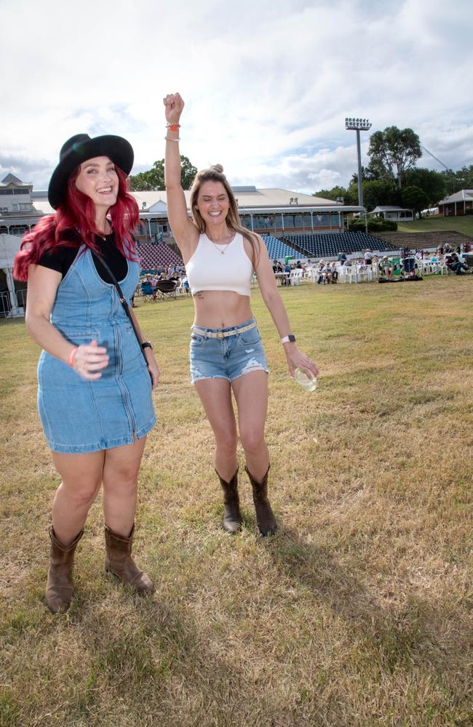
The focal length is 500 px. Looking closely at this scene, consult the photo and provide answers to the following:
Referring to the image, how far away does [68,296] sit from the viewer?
2078 millimetres

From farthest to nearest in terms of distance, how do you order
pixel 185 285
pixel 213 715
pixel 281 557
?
pixel 185 285
pixel 281 557
pixel 213 715

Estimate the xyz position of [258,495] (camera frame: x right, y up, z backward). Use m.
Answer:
(0.14, -0.81, -3.06)

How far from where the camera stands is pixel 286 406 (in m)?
5.49

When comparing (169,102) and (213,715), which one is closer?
(213,715)

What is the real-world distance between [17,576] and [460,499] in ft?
8.97

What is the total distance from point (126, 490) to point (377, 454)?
232cm

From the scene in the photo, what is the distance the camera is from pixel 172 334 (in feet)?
36.1

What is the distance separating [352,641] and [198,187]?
2.51 meters

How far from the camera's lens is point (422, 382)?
591cm

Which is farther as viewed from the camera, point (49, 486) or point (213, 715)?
point (49, 486)

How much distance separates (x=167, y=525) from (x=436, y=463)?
2070mm

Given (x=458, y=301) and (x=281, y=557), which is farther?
(x=458, y=301)

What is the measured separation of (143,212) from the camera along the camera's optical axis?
43500mm

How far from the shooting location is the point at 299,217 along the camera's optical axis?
177 ft

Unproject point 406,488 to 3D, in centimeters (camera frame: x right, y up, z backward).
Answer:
(117, -87, -345)

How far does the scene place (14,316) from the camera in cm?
1884

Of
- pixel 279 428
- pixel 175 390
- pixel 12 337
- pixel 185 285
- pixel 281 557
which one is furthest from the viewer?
pixel 185 285

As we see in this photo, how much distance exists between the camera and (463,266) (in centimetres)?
2112

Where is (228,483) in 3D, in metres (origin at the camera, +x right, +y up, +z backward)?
(-0.05, -0.77, -3.20)

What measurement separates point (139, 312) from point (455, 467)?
14.1 metres

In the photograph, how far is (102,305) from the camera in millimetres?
2164

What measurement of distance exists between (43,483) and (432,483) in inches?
116
